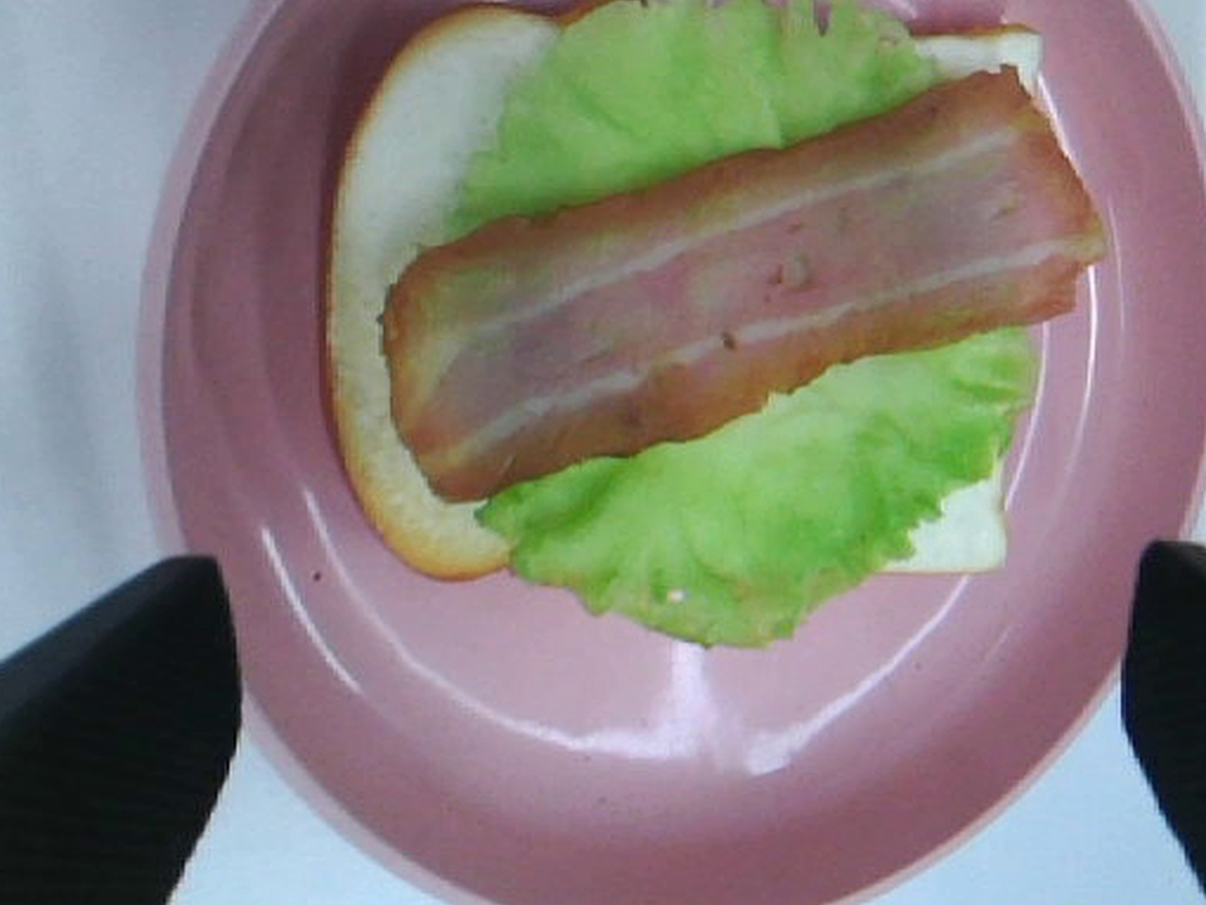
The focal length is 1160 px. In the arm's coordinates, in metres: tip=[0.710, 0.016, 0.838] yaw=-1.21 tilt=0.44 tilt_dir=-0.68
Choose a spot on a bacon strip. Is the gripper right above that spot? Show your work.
Bacon strip: at (630, 320)
Going straight down, the gripper lands at: (501, 460)
Gap right in the image ~ 0.021 m
Gap up in the image ~ 0.022 m
Image right, in the arm's axes = (cos(yaw), sin(yaw)) = (cos(-1.21), sin(-1.21)) = (0.353, -0.936)
Image up, in the arm's axes = (-sin(yaw), cos(yaw)) = (0.936, 0.353)
Move = gap right * image right + gap up * image up = 0.021 * (0.353, -0.936) + 0.022 * (0.936, 0.353) = (0.028, -0.012) m
New position = tip + move = (0.710, 0.016) + (0.028, -0.012) = (0.738, 0.004) m
Length of the move = sqrt(0.028**2 + (-0.012)**2) = 0.030 m
Lined up (within 0.02 m)? 0.030 >= 0.02, so no
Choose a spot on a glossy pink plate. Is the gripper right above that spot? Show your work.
Glossy pink plate: at (578, 773)
Going straight down, the gripper lands at: (501, 460)
Gap right in the image ~ 0.022 m
Gap up in the image ~ -0.070 m
Image right, in the arm's axes = (cos(yaw), sin(yaw)) = (cos(-1.21), sin(-1.21)) = (0.353, -0.936)
Image up, in the arm's axes = (-sin(yaw), cos(yaw)) = (0.936, 0.353)
Move = gap right * image right + gap up * image up = 0.022 * (0.353, -0.936) + (-0.070) * (0.936, 0.353) = (-0.058, -0.045) m
New position = tip + move = (0.710, 0.016) + (-0.058, -0.045) = (0.652, -0.029) m
Length of the move = sqrt((-0.058)**2 + (-0.045)**2) = 0.073 m
Lined up (within 0.02 m)? 0.073 >= 0.02, so no
